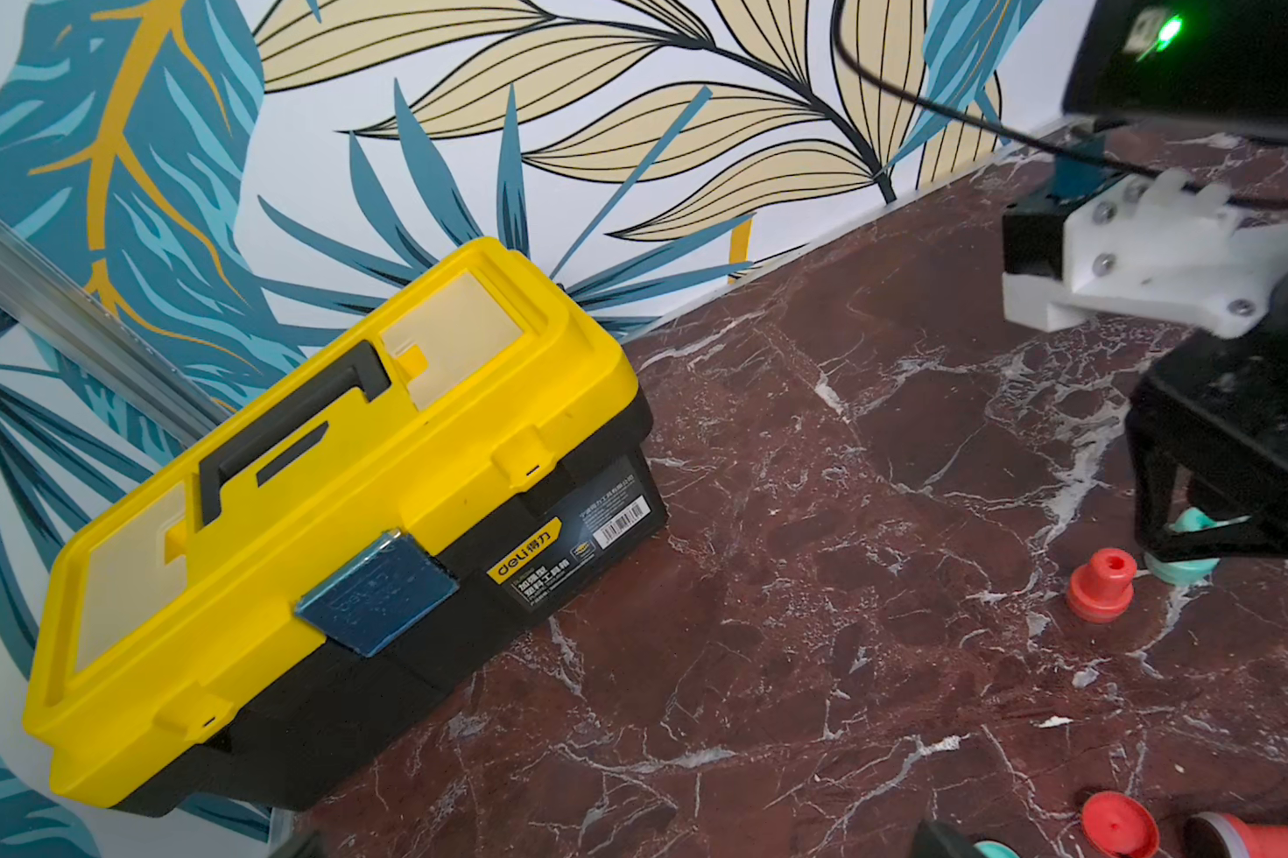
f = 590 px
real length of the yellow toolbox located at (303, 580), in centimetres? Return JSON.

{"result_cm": 35}

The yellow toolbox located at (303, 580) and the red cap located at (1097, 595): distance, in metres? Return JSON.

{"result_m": 0.40}

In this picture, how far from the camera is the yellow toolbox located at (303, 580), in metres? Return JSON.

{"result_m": 0.30}

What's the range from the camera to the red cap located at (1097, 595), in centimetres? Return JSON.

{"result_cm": 30}

